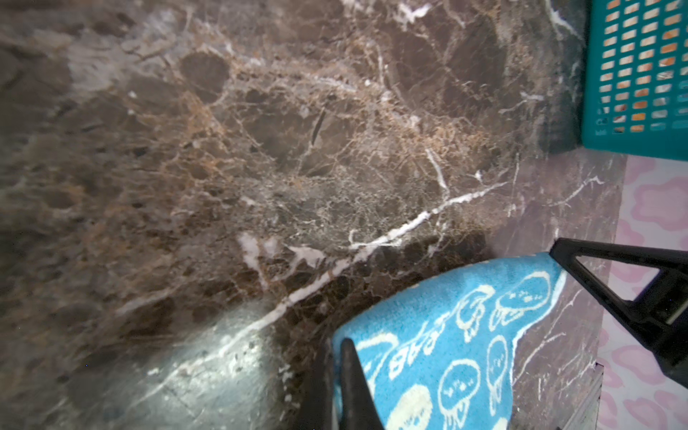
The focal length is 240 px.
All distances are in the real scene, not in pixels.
Operator: Checking: how far is the spot at <87, 388> from the spot at <344, 408>?
Robot: ~93mm.
Operator: Tell me if the spot at <249, 379> is farther away than the spot at <87, 388>.
Robot: Yes.
Operator: Compute the depth of the spot at <344, 408> in camera coordinates.
Robot: ~62mm.
Operator: Say the depth of the spot at <207, 90>.
Robot: ~92mm.
